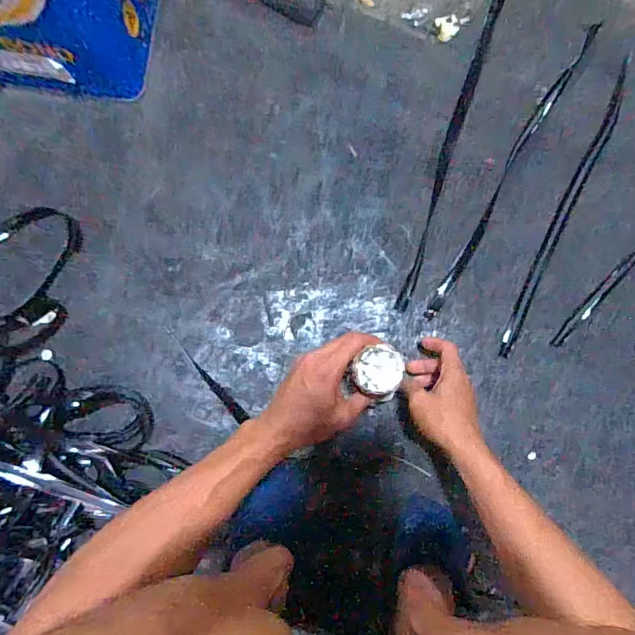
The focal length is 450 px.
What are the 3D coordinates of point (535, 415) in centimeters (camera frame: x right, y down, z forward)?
(28.6, 12.9, 55.5)

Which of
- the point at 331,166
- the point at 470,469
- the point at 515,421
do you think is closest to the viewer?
the point at 470,469

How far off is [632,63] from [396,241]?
17.05 inches

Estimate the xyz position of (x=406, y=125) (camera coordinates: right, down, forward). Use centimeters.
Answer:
(12.1, -25.2, 61.1)

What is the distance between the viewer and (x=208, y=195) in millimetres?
611

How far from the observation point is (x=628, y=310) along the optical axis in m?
0.561

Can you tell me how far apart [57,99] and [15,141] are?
7.4 centimetres

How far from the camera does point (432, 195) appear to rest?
59.9 centimetres

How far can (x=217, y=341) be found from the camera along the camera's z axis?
1.887 ft

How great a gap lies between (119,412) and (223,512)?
0.231 meters

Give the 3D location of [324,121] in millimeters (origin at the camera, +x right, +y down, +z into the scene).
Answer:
(13, -255, 619)

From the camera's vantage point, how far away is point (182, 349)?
1.878ft

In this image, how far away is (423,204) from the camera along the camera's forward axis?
599mm

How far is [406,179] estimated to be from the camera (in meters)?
0.605

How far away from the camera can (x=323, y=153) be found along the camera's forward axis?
0.617m

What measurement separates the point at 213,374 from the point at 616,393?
20.55 inches

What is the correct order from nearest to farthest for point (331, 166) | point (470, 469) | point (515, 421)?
point (470, 469)
point (515, 421)
point (331, 166)

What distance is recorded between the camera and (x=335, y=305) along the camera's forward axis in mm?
587

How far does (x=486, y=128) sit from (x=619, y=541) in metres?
0.574

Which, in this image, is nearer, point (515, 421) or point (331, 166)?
point (515, 421)

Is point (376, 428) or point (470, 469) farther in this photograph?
point (376, 428)

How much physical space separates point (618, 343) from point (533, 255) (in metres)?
0.162
